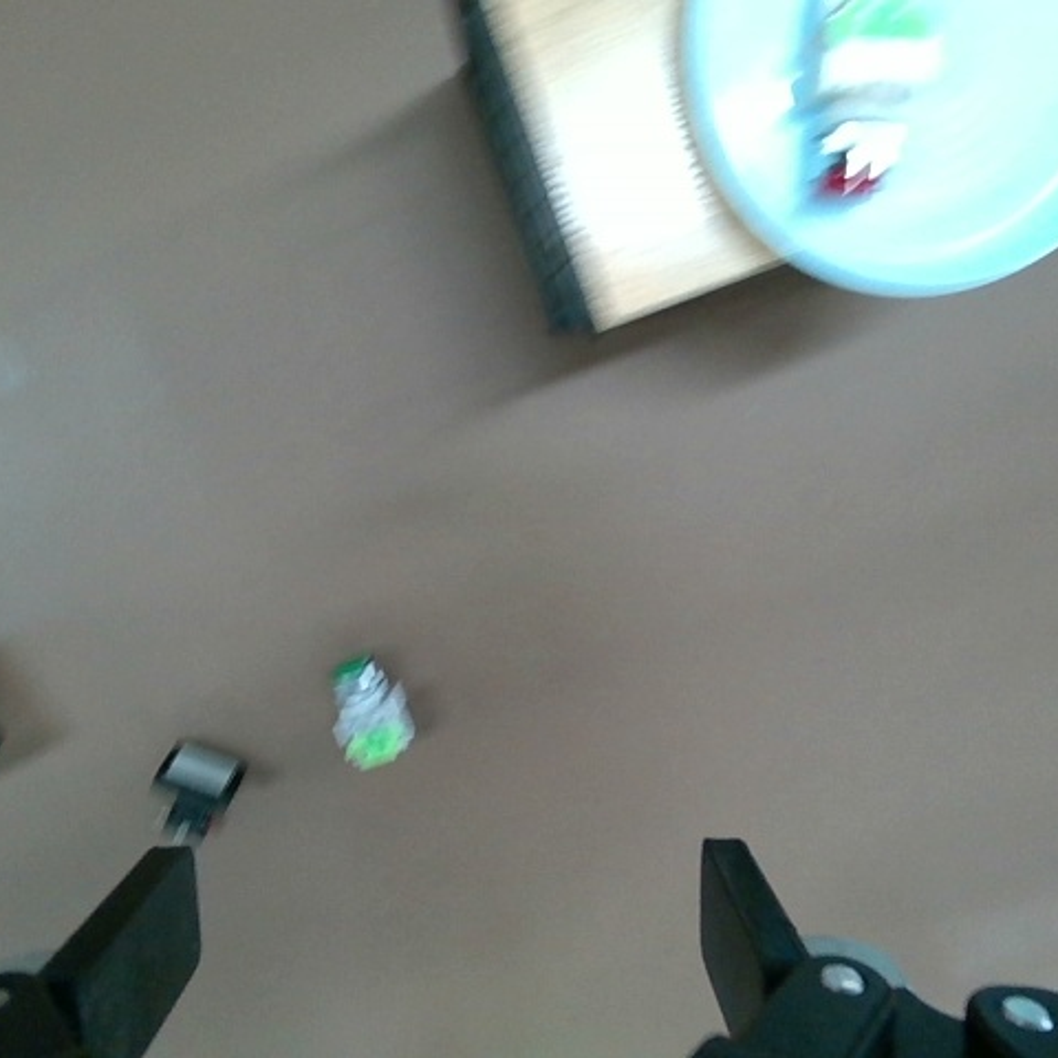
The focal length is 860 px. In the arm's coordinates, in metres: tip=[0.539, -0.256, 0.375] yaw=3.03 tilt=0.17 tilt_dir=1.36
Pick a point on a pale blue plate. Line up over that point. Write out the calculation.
Pale blue plate: pixel (1054, 100)
Going straight down, the gripper lands at: (502, 481)
Offset right in the picture ≈ 0.221 m
Offset up in the picture ≈ 0.179 m
Picture right, in the arm's axes = (cos(yaw), sin(yaw)) = (cos(3.03), sin(3.03)) = (-0.994, 0.111)
Picture up, in the arm's axes = (-sin(yaw), cos(yaw)) = (-0.111, -0.994)
Move = offset right × picture right + offset up × picture up = 0.221 × (-0.994, 0.111) + 0.179 × (-0.111, -0.994) = (-0.240, -0.153) m
Goal = tip + move = (0.539, -0.256) + (-0.240, -0.153) = (0.299, -0.409) m
Distance to move = √((-0.240)² + (-0.153)²) = 0.285 m
Lined up before moving (within 0.02 m)? 0.285 ≥ 0.02, so no
